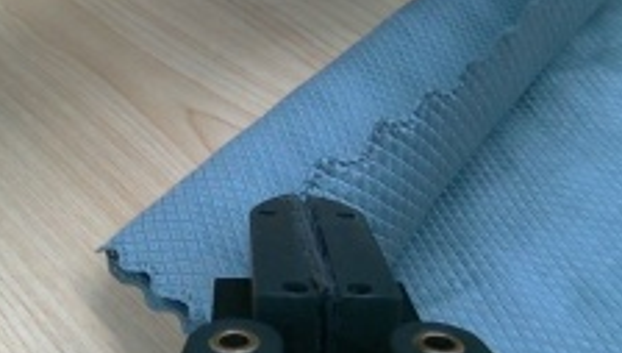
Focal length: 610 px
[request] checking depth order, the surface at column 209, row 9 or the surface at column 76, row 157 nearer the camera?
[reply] surface at column 76, row 157
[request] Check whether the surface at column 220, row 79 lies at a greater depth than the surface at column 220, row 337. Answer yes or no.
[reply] Yes
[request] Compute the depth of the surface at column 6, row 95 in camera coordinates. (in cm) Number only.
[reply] 20.5
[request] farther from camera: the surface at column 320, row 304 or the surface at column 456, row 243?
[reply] surface at column 456, row 243
